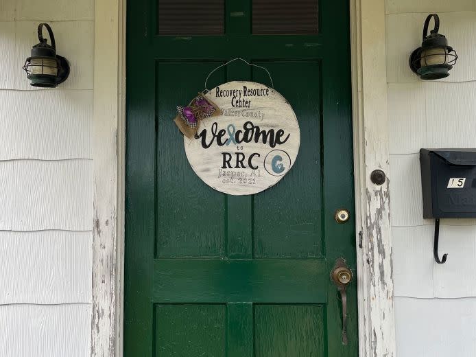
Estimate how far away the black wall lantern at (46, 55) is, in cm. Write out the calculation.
Opposite edges: (46, 22), (46, 87)
True size: about 24.3 cm
Size in the image = 87 - 22 = 65 px
Focal length: about 420 px
Depth = focal length * true size / size in the image = 420 * 24.3 / 65 = 157.0 cm
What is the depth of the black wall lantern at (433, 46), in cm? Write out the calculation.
Opposite edges: (433, 13), (433, 80)
True size: about 24.5 cm
Size in the image = 80 - 13 = 67 px
Depth = focal length * true size / size in the image = 420 * 24.5 / 67 = 153.6 cm
